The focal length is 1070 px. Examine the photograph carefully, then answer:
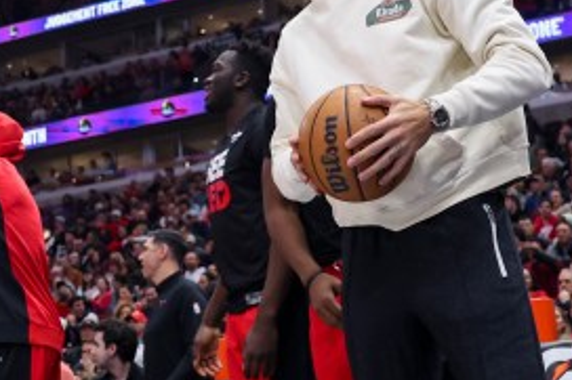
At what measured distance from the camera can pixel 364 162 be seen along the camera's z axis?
2.30m

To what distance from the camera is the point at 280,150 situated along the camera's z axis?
2948 mm

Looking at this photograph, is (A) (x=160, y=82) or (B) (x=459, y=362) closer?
(B) (x=459, y=362)

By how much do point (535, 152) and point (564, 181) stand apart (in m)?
3.10

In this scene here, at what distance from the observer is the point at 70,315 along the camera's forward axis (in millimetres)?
13744

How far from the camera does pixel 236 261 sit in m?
3.82

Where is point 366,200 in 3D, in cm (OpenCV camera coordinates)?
(18, 2, 240)

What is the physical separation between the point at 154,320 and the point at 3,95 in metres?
25.7

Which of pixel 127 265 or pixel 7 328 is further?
pixel 127 265

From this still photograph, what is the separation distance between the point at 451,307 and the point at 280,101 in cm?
84

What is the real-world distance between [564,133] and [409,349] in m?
16.8

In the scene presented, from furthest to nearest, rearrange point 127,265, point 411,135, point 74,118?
point 74,118 → point 127,265 → point 411,135

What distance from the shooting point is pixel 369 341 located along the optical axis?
2.53 meters

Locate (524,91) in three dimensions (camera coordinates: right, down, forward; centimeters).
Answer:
(54, -22, 241)

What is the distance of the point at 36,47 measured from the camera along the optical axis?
3145cm

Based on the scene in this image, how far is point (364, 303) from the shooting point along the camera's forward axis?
256 cm

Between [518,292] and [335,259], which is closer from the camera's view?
[518,292]

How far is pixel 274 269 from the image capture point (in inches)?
134

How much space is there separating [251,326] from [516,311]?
1.36 metres

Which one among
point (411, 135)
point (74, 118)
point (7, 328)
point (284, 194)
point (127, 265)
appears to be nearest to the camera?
point (411, 135)

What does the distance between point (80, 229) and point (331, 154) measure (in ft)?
70.3

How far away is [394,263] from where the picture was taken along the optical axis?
2.54 m

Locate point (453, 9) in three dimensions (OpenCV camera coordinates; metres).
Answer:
(0.41, -0.44, 2.62)
